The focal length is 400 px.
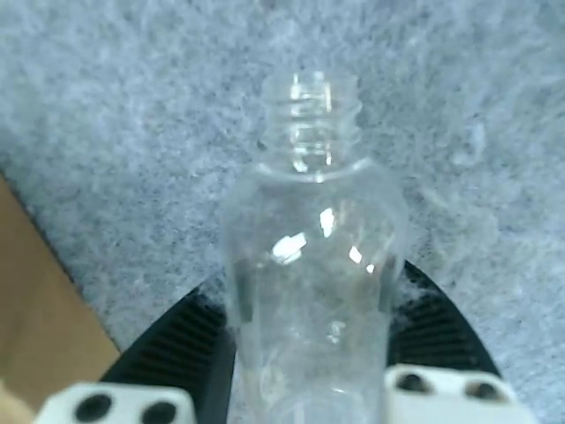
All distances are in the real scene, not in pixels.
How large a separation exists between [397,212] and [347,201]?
16 mm

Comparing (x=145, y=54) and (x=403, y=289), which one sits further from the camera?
(x=403, y=289)

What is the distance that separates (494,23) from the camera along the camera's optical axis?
0.09m

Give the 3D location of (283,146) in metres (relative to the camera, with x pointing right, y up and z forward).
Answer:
(0.000, 0.016, 0.097)

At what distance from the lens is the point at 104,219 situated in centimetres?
11.2

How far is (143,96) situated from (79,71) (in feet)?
0.04

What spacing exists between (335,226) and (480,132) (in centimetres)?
4.5

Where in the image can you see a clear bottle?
(309, 239)

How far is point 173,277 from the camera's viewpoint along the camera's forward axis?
0.422 ft

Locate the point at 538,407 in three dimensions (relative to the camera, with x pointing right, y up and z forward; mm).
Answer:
(136, -104, 210)

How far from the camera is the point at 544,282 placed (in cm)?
14.5

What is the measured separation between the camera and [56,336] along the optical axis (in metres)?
0.10

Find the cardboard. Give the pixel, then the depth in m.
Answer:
(35, 339), 0.095 m

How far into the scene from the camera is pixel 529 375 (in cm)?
18.8

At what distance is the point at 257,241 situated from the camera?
0.11 m

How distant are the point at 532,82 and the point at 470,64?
0.059ft

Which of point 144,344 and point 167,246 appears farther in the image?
point 167,246

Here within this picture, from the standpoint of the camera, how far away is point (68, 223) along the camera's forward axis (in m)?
0.11

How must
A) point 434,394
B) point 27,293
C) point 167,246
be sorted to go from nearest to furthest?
point 434,394, point 27,293, point 167,246
